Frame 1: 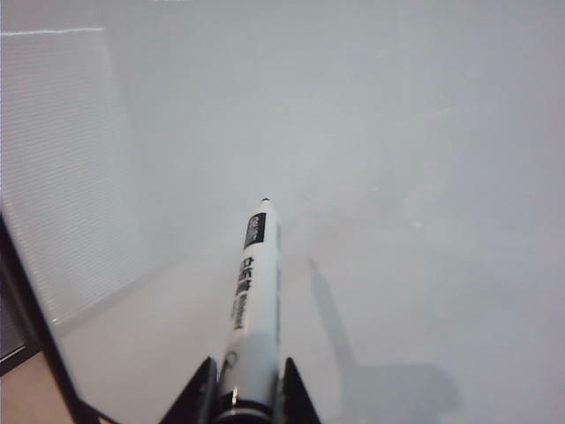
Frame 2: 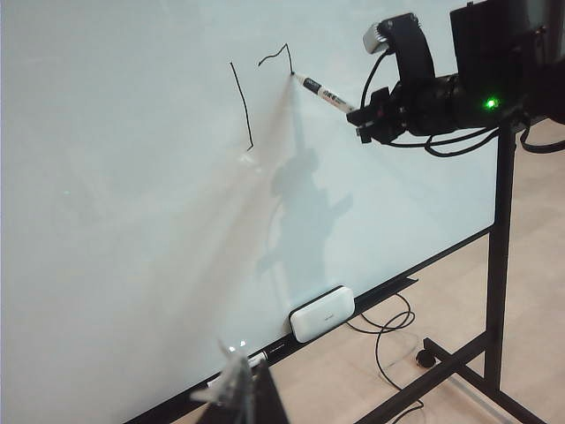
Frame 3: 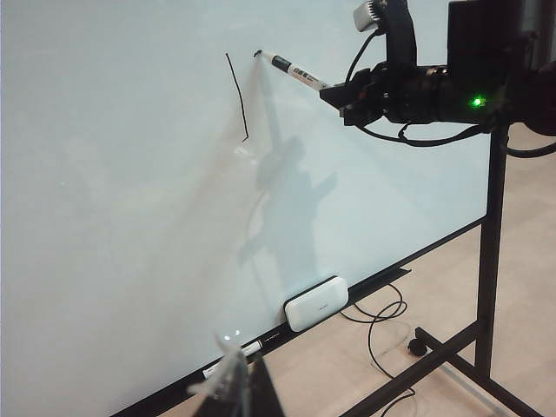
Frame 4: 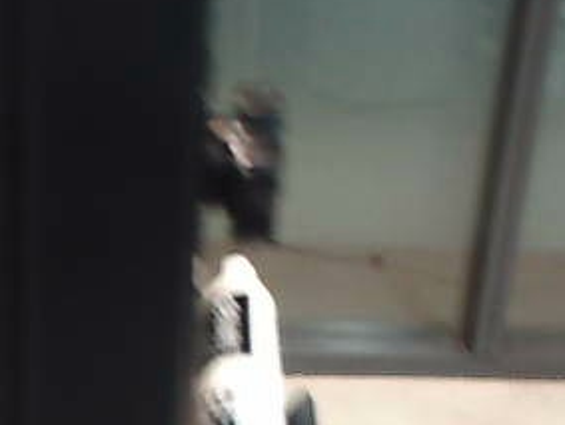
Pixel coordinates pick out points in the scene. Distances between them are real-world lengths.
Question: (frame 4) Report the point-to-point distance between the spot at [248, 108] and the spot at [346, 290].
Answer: Roughly 150.0 cm.

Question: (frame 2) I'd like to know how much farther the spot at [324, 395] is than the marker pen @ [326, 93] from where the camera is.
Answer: Something like 86.7 cm.

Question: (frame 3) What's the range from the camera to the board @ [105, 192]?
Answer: It's about 51.3 cm away.

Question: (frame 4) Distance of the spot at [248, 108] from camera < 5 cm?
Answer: No

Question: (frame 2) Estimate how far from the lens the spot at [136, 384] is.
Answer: Somewhere near 61.7 cm.

